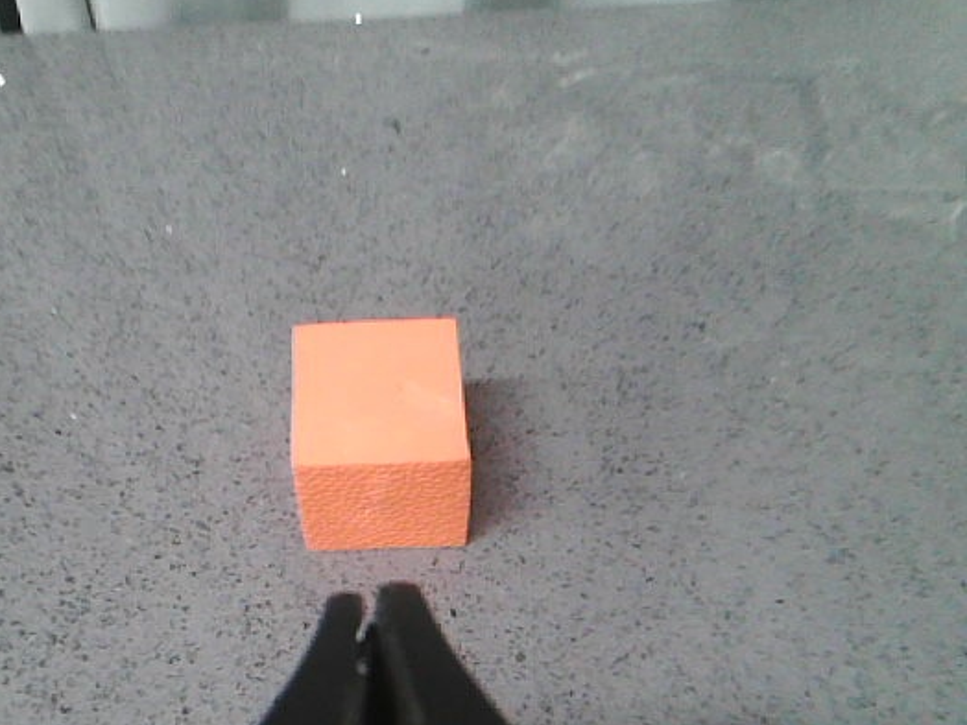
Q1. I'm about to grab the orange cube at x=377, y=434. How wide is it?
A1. 5.8 centimetres wide.

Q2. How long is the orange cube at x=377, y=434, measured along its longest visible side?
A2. Approximately 8.3 centimetres.

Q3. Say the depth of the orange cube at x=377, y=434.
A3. It's about 29.8 centimetres away.

